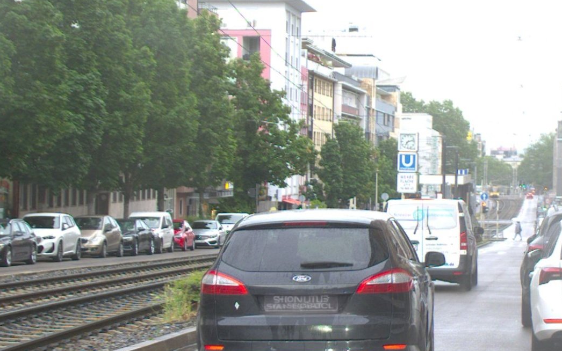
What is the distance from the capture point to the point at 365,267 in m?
13.5

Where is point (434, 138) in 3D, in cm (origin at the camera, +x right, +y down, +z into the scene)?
(603, -146, 7218)

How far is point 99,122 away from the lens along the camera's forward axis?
69.0 metres

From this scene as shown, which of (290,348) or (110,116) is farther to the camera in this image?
(110,116)

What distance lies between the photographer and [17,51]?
184 ft

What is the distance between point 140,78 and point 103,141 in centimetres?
774

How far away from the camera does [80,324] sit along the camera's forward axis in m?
26.5

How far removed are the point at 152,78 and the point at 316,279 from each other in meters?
65.3

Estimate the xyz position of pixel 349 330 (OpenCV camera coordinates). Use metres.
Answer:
(0.50, 1.12, 13.34)

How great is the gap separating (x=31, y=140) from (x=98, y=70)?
8.57 metres

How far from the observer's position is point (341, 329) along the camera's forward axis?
43.9ft

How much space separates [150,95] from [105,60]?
5353 mm

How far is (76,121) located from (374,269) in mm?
49393

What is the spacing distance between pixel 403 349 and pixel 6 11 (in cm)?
4420

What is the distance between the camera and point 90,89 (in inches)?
2734

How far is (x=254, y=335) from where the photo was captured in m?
13.4

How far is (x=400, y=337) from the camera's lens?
44.0 ft

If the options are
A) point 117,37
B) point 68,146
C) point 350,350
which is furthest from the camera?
point 117,37

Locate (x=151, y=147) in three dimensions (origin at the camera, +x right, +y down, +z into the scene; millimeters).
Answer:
(-5477, -1161, 78155)

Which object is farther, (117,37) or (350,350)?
(117,37)

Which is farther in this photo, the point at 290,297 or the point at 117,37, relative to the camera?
the point at 117,37

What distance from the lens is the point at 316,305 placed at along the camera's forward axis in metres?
13.3

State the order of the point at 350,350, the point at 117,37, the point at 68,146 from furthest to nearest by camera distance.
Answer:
the point at 117,37, the point at 68,146, the point at 350,350
